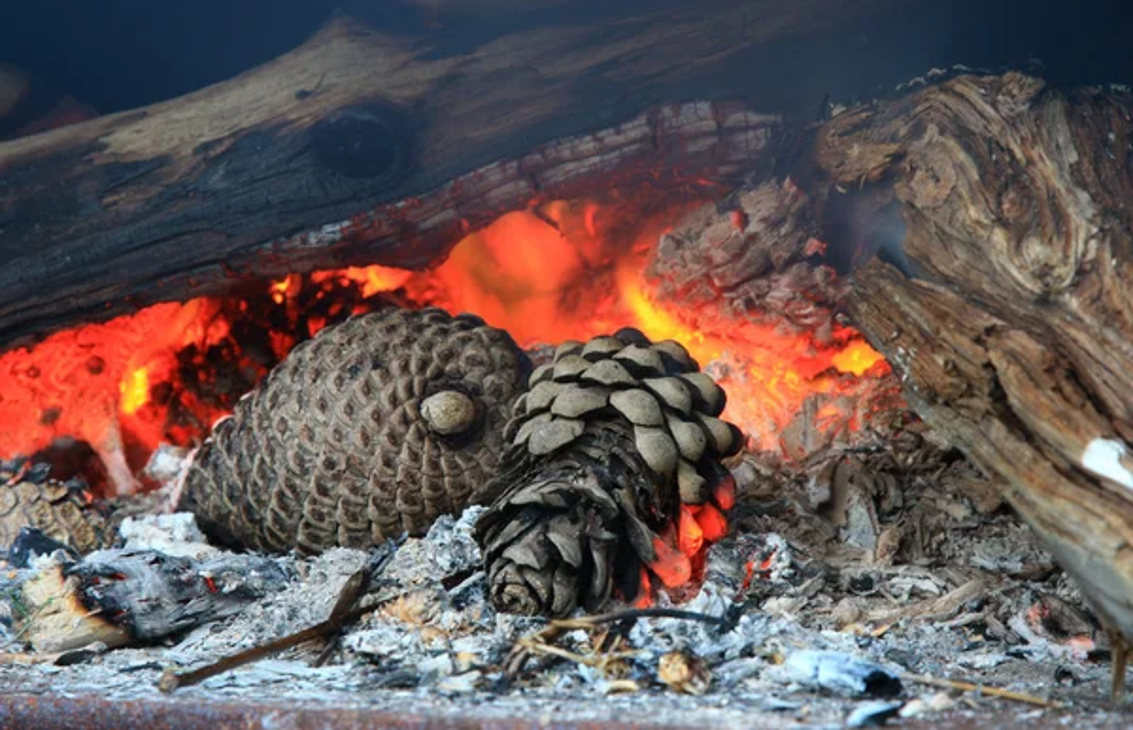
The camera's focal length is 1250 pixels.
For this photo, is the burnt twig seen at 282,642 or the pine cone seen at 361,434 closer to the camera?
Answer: It's the burnt twig.
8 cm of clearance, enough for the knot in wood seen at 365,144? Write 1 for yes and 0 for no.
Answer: 1
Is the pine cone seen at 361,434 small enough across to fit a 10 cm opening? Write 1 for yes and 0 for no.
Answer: 1
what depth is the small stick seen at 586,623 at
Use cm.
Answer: I'd estimate 34.1 cm.
